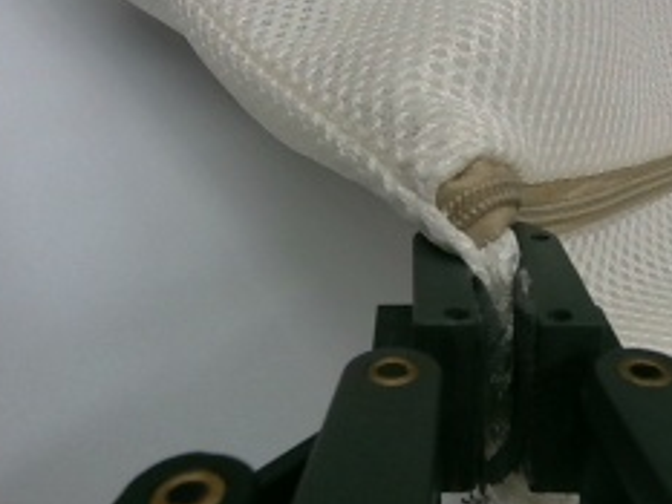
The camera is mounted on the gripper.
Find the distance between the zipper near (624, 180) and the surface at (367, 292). About 81 mm
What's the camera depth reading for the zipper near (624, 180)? About 171 mm
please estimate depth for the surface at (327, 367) About 160 mm
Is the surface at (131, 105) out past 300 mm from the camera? No
